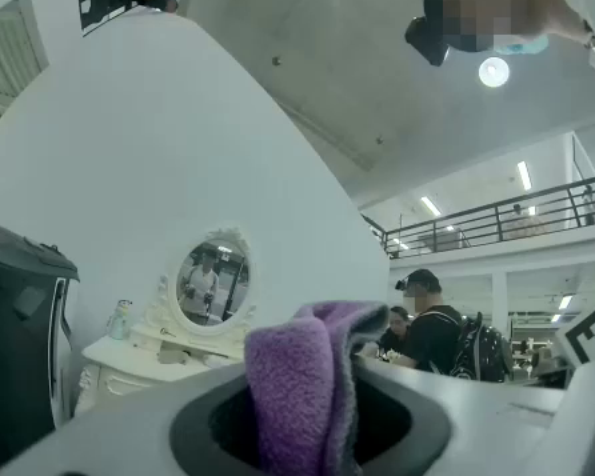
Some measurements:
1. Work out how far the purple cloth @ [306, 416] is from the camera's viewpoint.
0.057 m
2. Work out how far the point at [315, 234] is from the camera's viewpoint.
1.697 m
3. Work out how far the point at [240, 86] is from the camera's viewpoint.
1.611 m
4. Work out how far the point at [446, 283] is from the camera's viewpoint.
3.227 m
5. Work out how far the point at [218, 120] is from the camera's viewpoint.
1.417 m
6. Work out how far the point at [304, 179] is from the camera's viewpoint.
1.766 m
